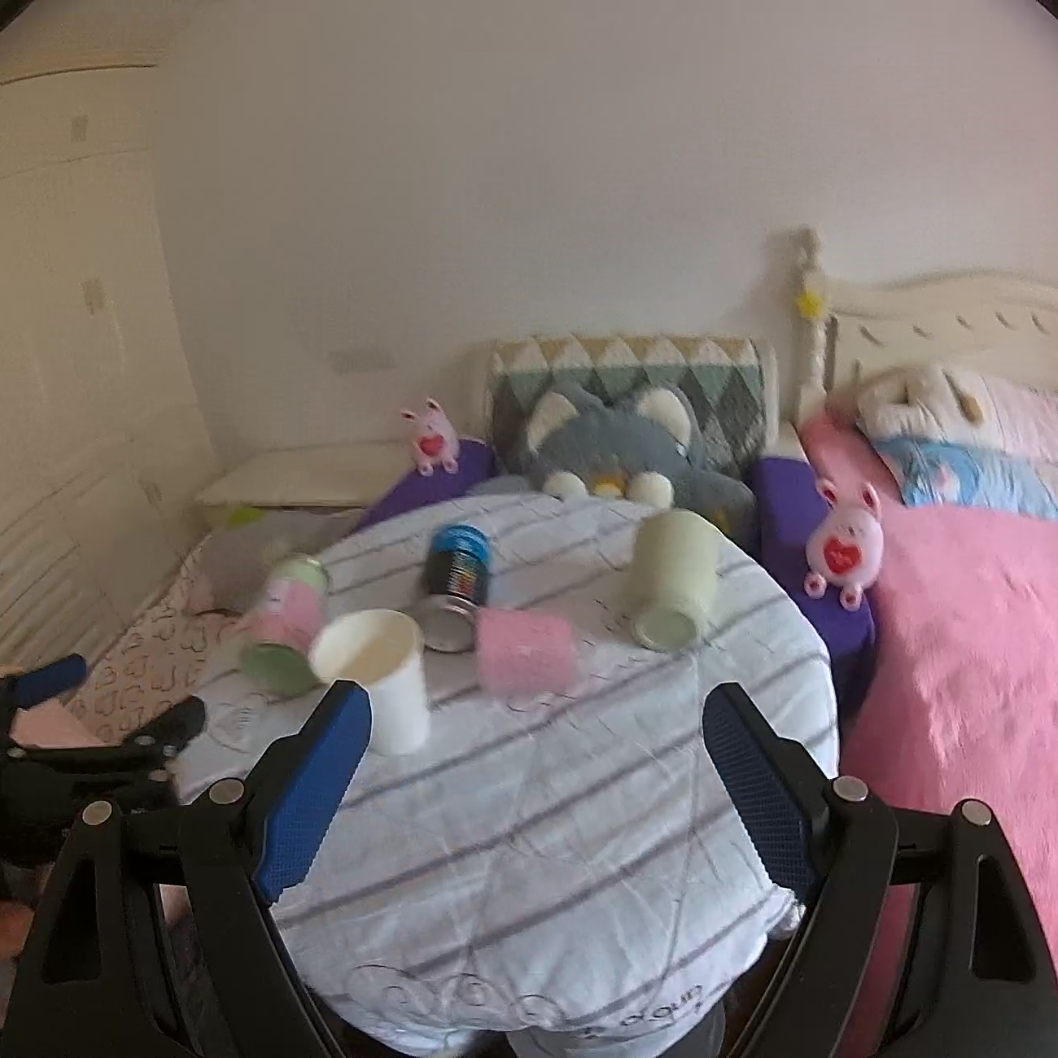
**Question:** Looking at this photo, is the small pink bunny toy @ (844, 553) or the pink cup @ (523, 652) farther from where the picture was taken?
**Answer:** the small pink bunny toy

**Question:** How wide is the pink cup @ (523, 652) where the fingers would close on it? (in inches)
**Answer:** 2.6 in

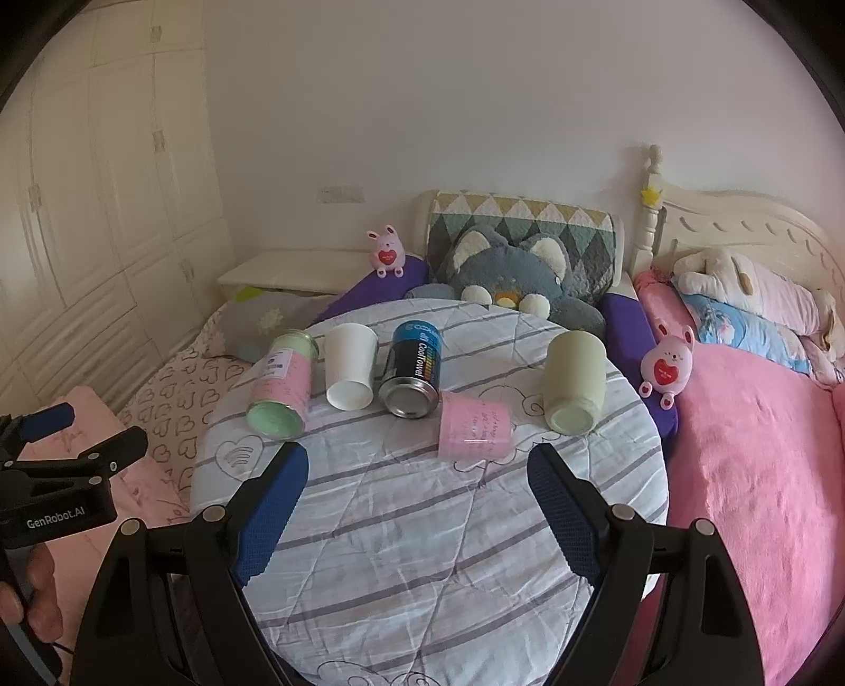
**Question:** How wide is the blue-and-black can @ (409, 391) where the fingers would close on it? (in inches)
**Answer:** 2.3 in

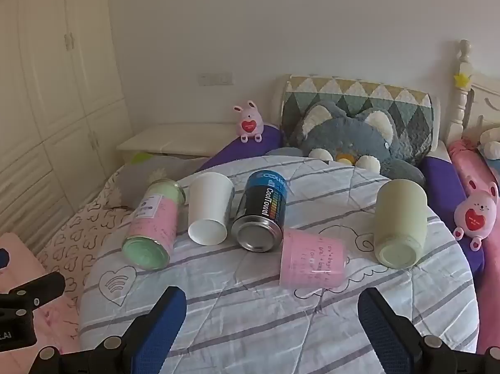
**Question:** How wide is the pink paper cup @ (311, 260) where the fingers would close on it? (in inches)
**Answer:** 2.5 in

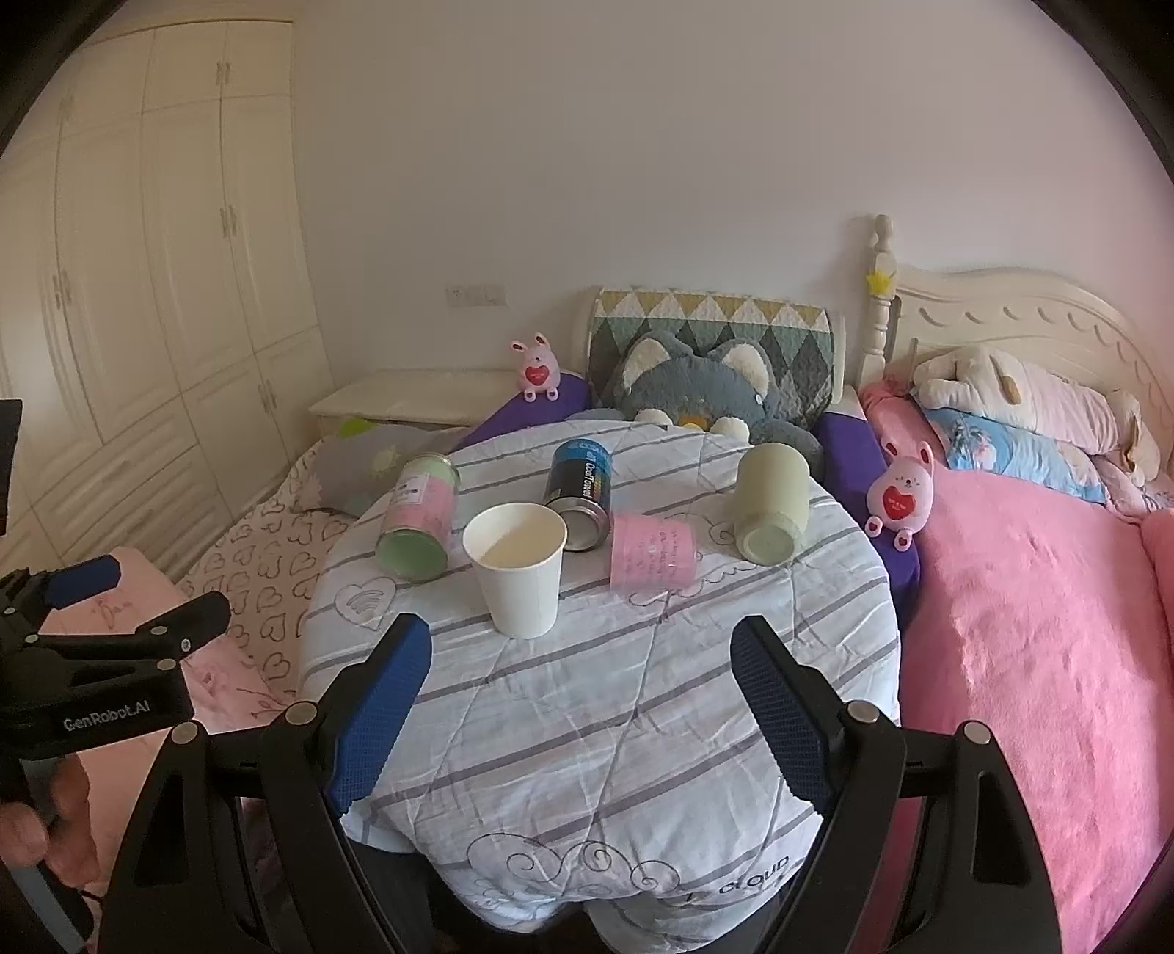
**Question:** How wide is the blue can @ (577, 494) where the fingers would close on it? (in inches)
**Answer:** 2.3 in

